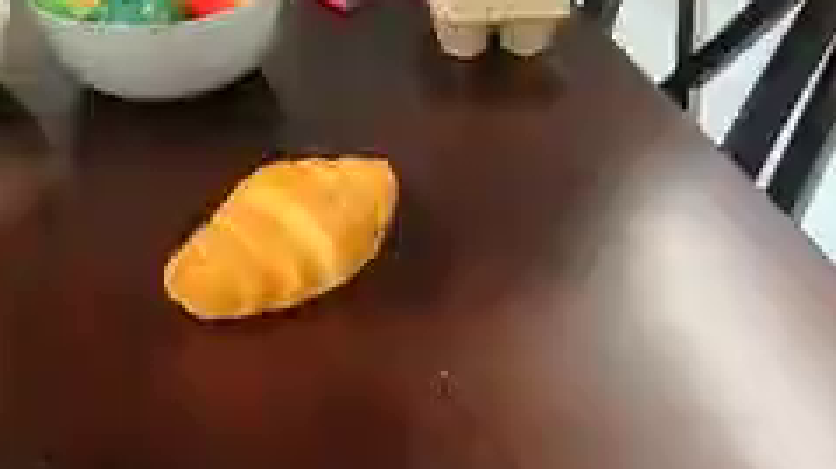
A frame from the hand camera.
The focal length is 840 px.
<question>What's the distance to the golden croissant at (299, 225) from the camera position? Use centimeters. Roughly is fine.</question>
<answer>Roughly 38 centimeters</answer>
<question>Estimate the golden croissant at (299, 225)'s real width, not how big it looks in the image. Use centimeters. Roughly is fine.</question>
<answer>Roughly 7 centimeters</answer>
